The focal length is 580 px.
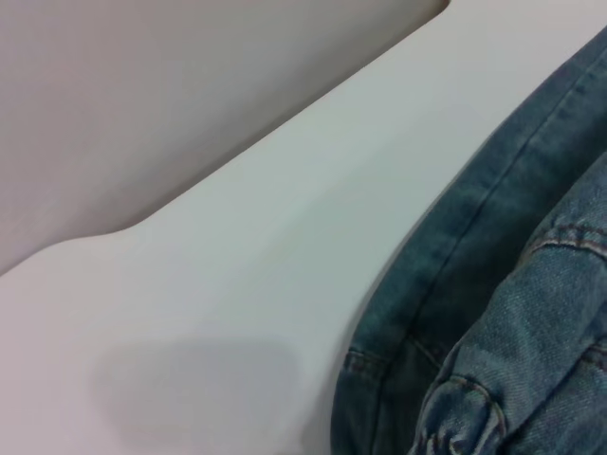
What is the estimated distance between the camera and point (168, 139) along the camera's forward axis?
0.365 meters

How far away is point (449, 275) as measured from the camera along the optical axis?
0.324 meters

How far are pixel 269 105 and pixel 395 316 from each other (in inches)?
7.35

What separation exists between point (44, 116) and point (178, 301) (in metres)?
0.122

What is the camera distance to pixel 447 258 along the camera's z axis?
33.1cm

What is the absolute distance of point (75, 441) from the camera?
293 mm

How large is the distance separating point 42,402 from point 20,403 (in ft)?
0.037

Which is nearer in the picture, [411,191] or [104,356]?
[104,356]

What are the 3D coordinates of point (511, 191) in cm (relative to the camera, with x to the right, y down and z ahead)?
(13.1, -2.3, 35.4)

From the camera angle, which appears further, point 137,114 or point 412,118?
point 412,118

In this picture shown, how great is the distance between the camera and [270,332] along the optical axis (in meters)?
0.323

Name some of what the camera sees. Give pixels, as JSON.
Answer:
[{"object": "denim", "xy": [511, 284]}]

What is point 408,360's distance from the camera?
0.300 m

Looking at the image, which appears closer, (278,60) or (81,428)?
(81,428)

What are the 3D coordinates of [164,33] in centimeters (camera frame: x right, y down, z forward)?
(-7.0, -10.4, 30.9)

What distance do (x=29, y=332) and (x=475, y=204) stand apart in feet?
0.878

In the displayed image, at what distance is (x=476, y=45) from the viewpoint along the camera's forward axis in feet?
1.452

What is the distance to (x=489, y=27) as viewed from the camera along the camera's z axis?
45.3 cm
